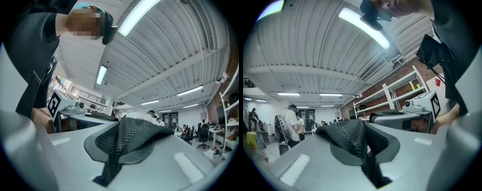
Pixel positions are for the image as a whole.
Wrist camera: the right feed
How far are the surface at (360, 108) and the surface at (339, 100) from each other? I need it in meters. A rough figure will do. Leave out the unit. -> 2.8
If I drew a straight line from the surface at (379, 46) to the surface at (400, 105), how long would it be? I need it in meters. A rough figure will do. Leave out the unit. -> 2.1
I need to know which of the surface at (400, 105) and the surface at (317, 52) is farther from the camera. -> surface at (400, 105)
